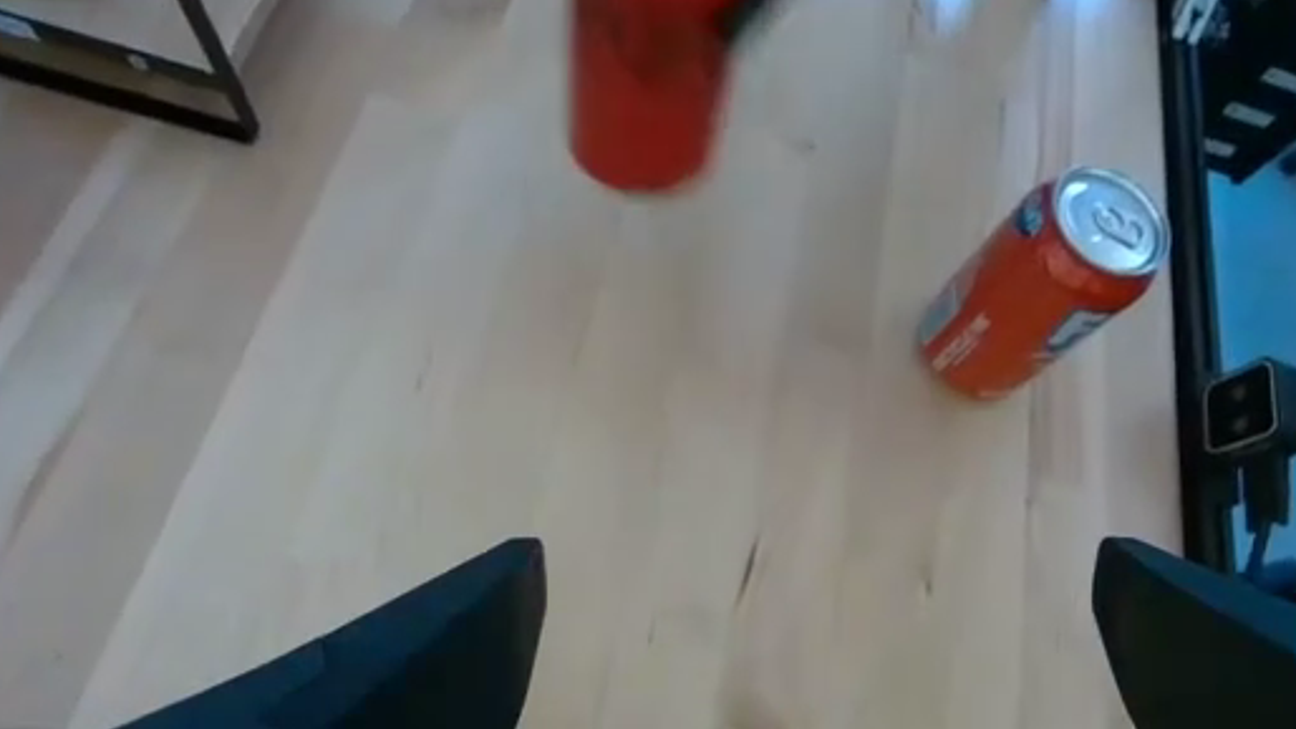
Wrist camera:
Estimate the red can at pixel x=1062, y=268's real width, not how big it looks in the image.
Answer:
Around 6.1 centimetres, I'd say.
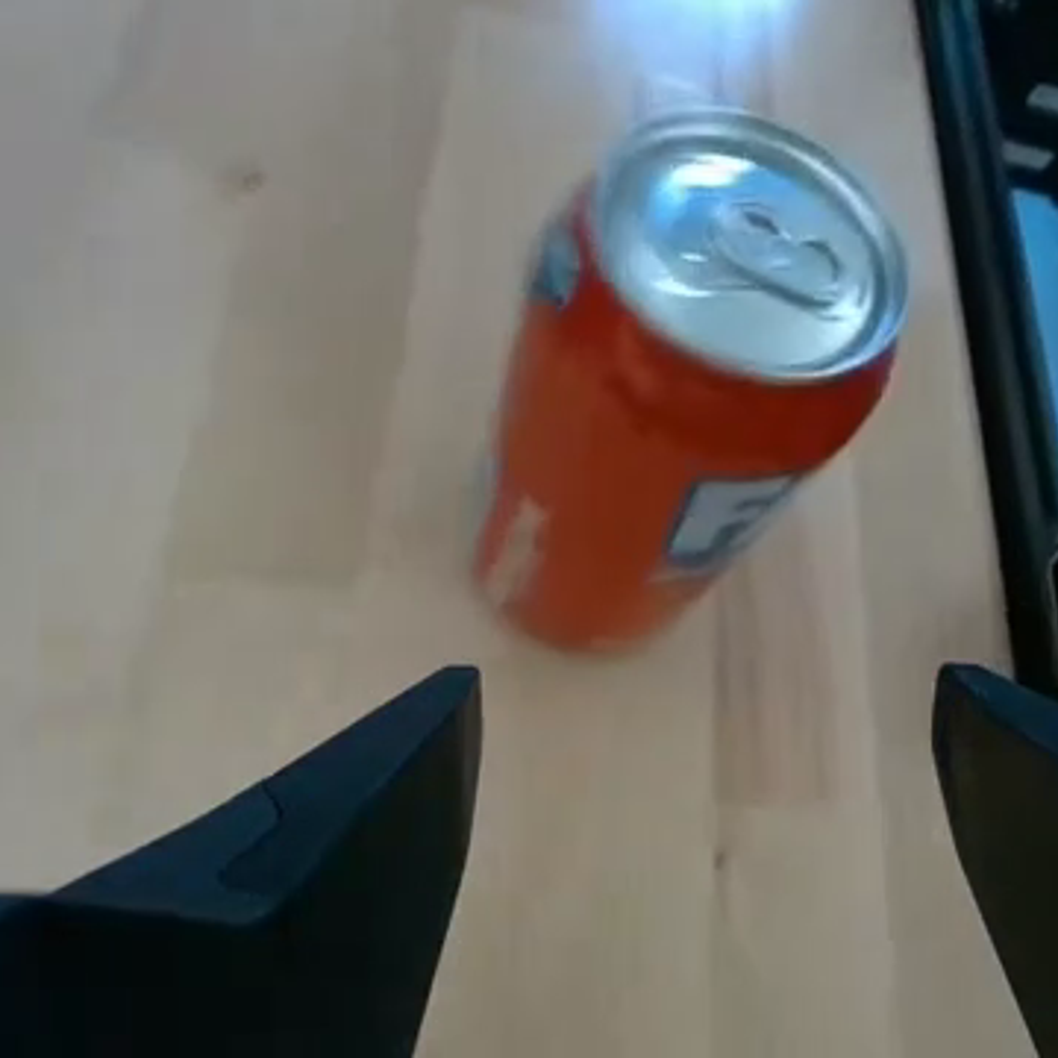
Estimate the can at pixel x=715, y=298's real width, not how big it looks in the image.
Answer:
Around 5.7 centimetres, I'd say.
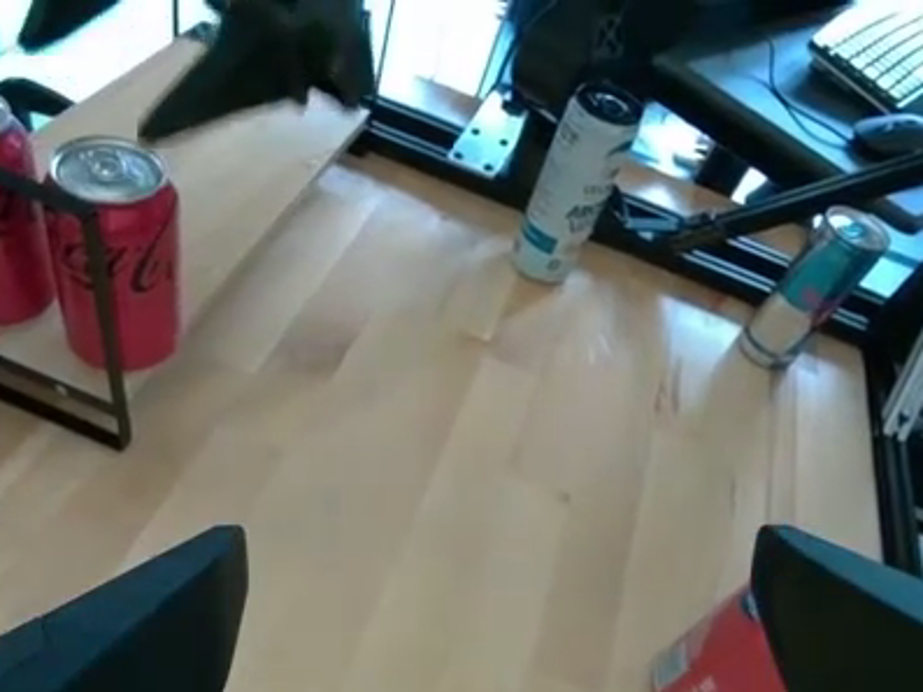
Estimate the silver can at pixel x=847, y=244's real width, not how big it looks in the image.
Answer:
Around 4.7 centimetres, I'd say.
